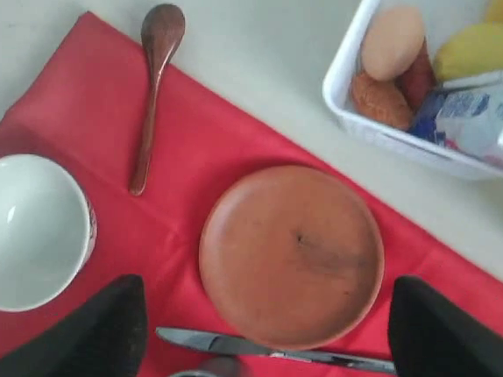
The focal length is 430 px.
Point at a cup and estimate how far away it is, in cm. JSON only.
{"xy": [41, 216], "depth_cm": 40.1}
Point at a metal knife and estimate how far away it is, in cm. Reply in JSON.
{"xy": [222, 344], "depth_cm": 36.4}
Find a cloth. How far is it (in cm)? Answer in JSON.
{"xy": [78, 117], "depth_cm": 41.0}
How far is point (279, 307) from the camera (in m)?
0.355
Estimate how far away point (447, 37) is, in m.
0.367
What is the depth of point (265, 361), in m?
0.358
